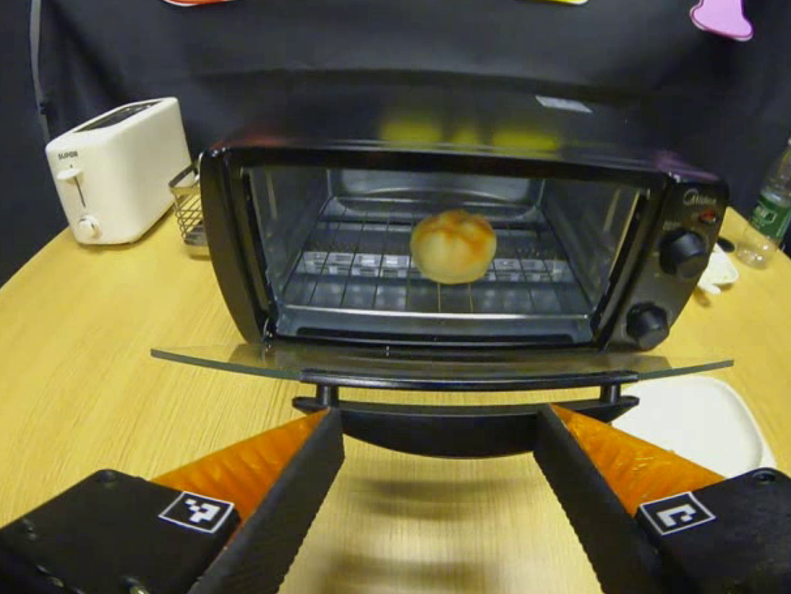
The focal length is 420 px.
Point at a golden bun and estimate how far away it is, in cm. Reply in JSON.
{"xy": [453, 244], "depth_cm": 27.8}
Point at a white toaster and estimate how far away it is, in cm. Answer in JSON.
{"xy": [118, 169], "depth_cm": 35.5}
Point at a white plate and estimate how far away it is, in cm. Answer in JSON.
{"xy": [701, 414], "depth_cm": 24.3}
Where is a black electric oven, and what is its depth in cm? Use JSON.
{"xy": [662, 212], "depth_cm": 21.0}
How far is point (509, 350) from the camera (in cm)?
27.2
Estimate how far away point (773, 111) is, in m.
0.632
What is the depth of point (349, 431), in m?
0.139
